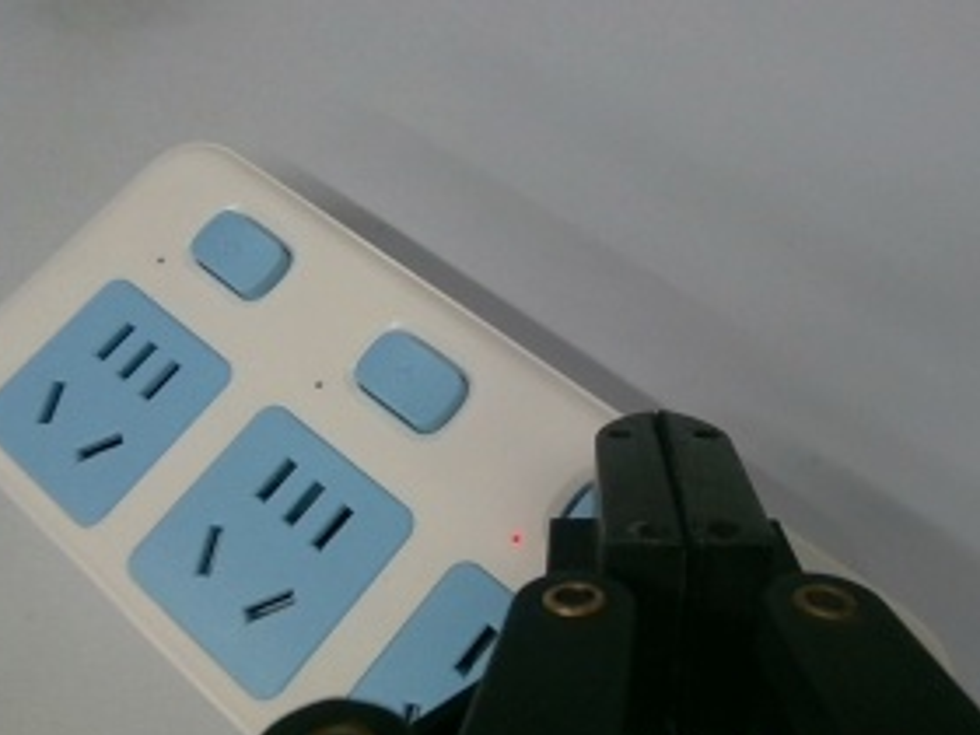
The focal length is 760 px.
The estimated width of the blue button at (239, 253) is 12 mm.
